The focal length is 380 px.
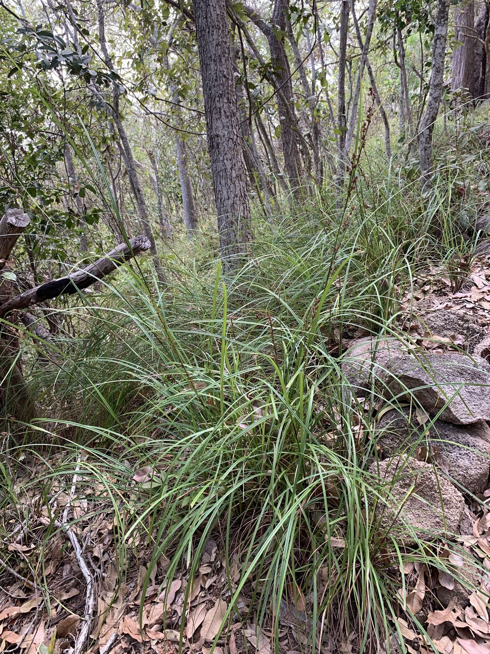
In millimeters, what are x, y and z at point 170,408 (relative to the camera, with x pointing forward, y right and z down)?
(1854, -367, 402)

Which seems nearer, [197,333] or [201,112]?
[197,333]

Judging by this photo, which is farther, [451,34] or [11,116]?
[451,34]

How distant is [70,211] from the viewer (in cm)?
296

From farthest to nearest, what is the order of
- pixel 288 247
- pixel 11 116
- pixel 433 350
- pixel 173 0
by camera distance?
pixel 173 0 → pixel 11 116 → pixel 288 247 → pixel 433 350

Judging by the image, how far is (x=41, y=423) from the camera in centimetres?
226

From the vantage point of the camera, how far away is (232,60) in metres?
3.34

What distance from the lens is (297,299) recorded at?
7.47ft

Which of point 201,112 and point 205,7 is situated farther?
point 201,112

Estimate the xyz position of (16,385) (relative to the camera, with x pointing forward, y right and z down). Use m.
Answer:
(2.26, -1.37, 0.35)

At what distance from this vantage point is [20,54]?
314 centimetres

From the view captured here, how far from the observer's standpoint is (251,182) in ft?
15.9

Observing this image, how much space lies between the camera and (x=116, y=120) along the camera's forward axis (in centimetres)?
406

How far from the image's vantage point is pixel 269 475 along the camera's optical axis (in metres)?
1.44

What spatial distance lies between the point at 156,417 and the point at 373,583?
1.10 m

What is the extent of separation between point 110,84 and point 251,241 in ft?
5.94

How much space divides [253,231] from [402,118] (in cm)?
602

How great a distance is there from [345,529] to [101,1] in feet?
22.7

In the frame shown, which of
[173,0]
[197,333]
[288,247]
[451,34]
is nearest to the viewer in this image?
[197,333]

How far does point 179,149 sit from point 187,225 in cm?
179

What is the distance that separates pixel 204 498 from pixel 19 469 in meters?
1.38

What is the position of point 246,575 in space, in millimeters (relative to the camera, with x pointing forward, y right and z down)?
(1043, 5, 686)

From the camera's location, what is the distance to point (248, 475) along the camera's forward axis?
4.63ft
